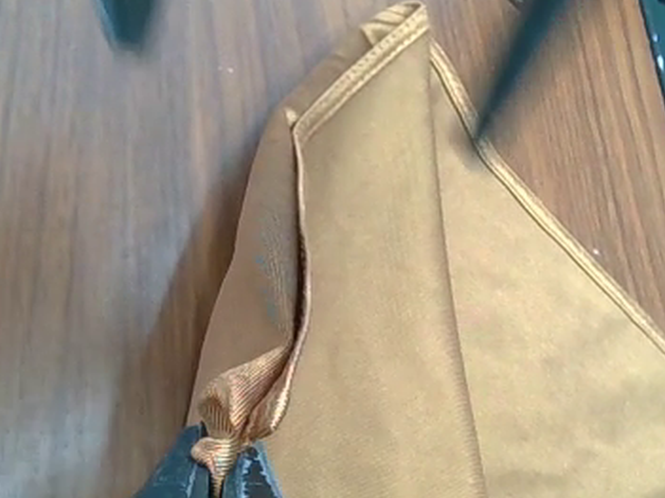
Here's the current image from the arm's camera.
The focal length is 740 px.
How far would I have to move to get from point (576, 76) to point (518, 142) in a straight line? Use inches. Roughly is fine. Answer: roughly 3 inches
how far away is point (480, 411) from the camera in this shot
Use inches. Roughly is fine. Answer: I'd say 10 inches.
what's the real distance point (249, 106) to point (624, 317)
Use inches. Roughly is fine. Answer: About 7 inches, straight-line.
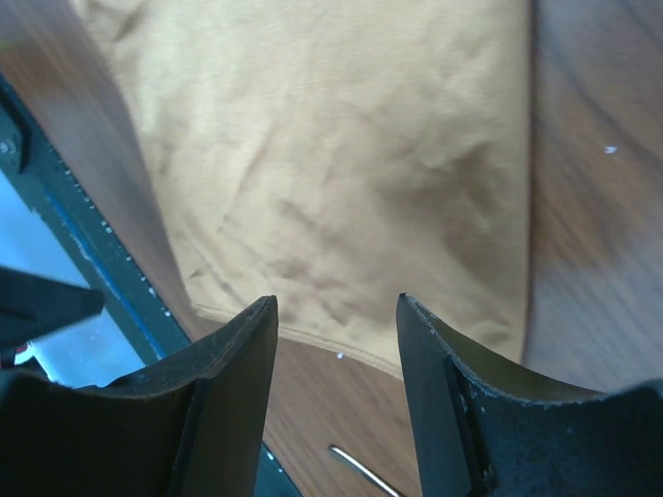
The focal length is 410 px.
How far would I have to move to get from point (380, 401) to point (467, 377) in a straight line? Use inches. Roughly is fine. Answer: roughly 7 inches
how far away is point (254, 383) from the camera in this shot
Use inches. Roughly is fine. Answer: I'd say 4 inches.
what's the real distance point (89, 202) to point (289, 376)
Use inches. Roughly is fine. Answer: About 9 inches, straight-line.
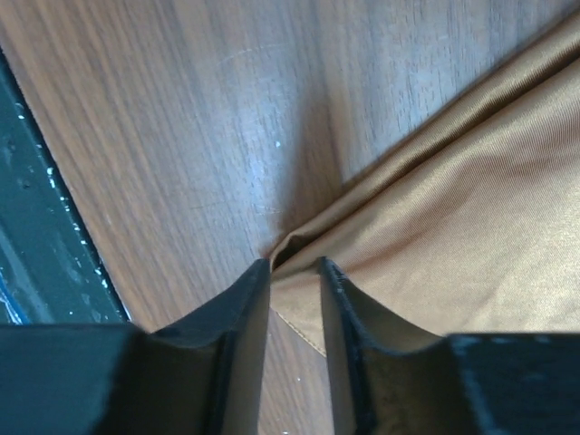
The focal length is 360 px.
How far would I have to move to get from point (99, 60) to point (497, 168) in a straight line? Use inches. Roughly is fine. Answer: roughly 7 inches
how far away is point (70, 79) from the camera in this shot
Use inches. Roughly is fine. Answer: I'd say 6 inches.
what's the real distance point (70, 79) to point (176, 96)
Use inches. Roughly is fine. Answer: About 2 inches, straight-line.
